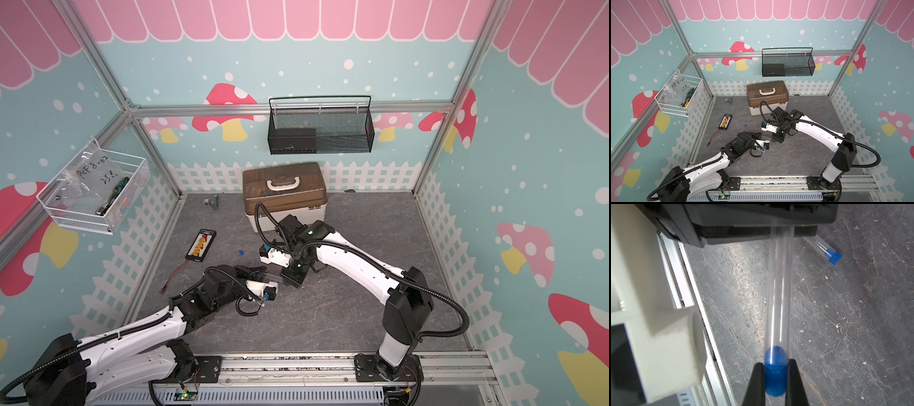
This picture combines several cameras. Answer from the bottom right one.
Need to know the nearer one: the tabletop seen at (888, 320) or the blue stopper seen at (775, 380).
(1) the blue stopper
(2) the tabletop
1
